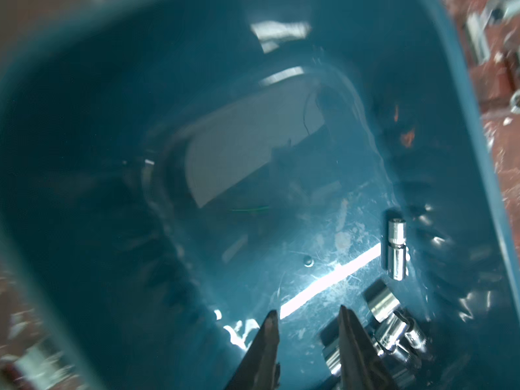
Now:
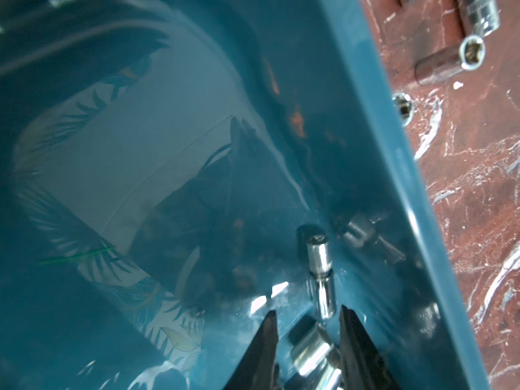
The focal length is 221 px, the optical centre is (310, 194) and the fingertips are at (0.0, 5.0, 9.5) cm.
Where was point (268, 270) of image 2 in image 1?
[358, 239]
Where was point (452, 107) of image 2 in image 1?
[501, 136]
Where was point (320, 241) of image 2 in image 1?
[399, 222]
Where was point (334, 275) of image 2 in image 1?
[406, 249]
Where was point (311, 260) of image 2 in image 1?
[390, 234]
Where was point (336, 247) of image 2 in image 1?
[411, 228]
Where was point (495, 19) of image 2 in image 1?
out of view
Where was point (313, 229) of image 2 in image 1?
[393, 214]
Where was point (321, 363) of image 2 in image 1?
[390, 315]
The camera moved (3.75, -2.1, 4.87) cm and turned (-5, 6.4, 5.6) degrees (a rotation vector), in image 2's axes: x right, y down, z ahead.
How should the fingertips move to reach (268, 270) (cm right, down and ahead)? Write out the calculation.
Same point in image 1: (358, 239)
Lens distortion: small
Without the rotation = (358, 239) rotated by (5, -6.4, -5.6) degrees = (335, 215)
Shift in x = 335 - 268 = 67 px
Pixels from centre = 335 - 310 = 25 px
Depth = (focal length * move right - pixels from centre * move ahead) / shift = (221 * 3.75 - 25 * 4.87) / 67 = (828.75 - 121.75) / 67 = 707 / 67 = 10.6 cm
Right of the camera: about -2.0 cm
Down from the camera: about 3.4 cm
From the fingertips = (right, down, depth) - fingertips = (-2.0, 3.4, 10.6) - (0.0, 5.0, 9.5) = (-2.0, -1.6, 1.1) cm
Between the fingers? no
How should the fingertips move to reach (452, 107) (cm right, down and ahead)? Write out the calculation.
Same point in image 1: (501, 136)
Lens distortion: small
Without the rotation = (501, 136) rotated by (5, -6.4, -5.6) degrees = (459, 104)
Shift in x = 459 - 452 = 7 px, too small to triangulate
Estimated depth: about 11.6 cm
Right of the camera: about 7.5 cm
Down from the camera: about -4.3 cm
From the fingertips = (right, down, depth) - fingertips = (7.5, -4.3, 11.6) - (0.0, 5.0, 9.5) = (7.5, -9.3, 2.1) cm
Between the fingers? no
